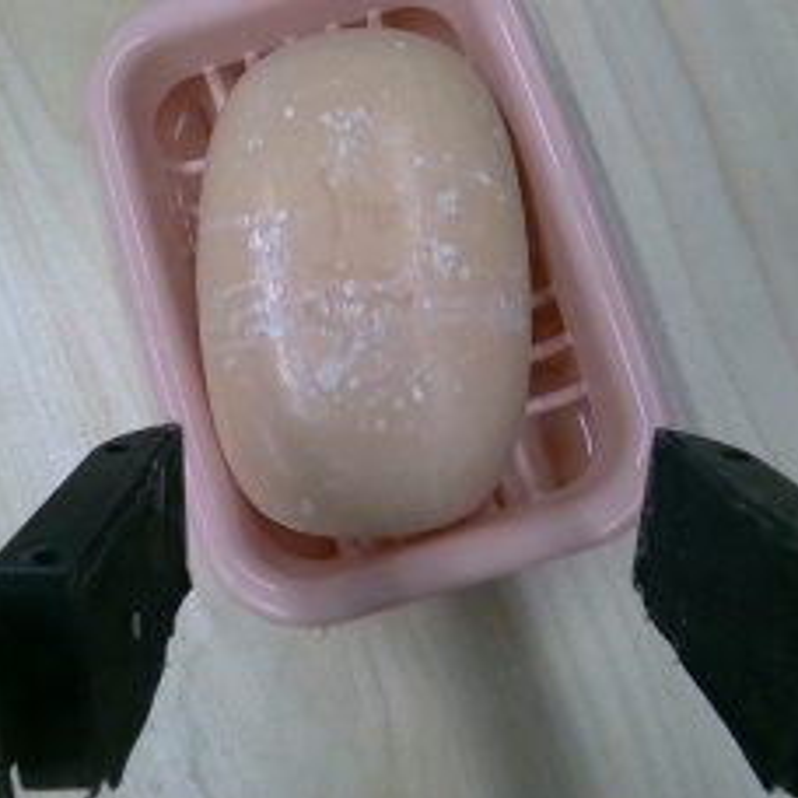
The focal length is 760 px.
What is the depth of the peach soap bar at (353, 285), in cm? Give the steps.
True span ≈ 5.6 cm
Opposite edges: (197, 285), (526, 285)
Apparent span = 526 - 197 = 329 px
Depth = focal length * true span / apparent span = 760 * 5.6 / 329 = 12.9 cm
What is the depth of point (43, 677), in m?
0.07
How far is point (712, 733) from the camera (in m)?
0.15
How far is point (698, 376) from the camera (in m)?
0.16
